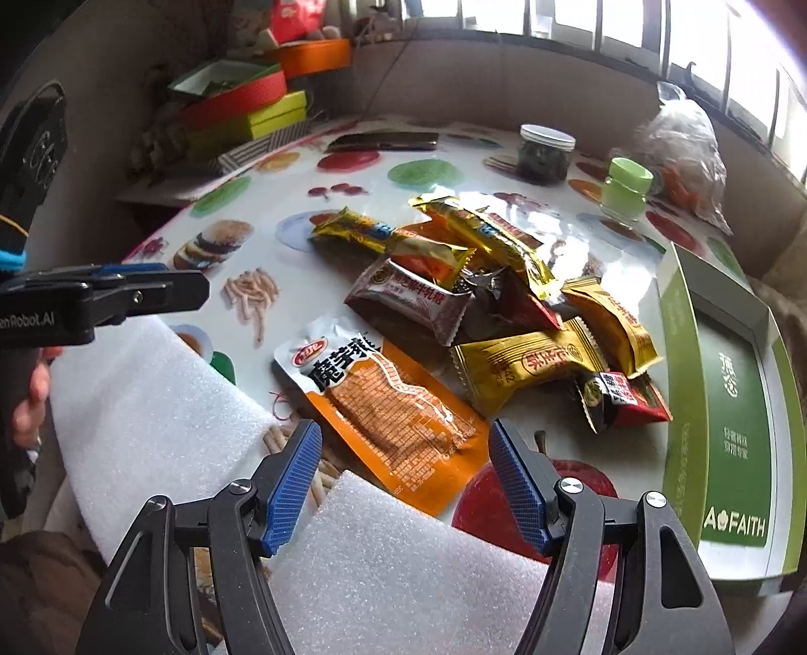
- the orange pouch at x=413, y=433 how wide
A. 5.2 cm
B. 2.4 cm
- A. 5.2 cm
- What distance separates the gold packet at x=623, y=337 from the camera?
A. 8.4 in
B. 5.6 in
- B. 5.6 in
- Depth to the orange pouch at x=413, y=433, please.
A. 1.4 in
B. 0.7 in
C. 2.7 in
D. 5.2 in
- D. 5.2 in
